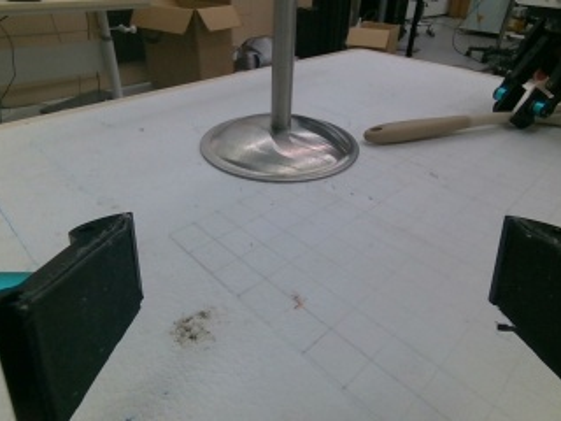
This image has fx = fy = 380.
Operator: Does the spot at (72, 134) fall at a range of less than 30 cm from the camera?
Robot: no
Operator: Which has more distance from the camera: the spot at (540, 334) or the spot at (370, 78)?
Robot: the spot at (370, 78)
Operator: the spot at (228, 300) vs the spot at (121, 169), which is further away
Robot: the spot at (121, 169)
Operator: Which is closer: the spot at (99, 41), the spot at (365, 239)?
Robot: the spot at (365, 239)
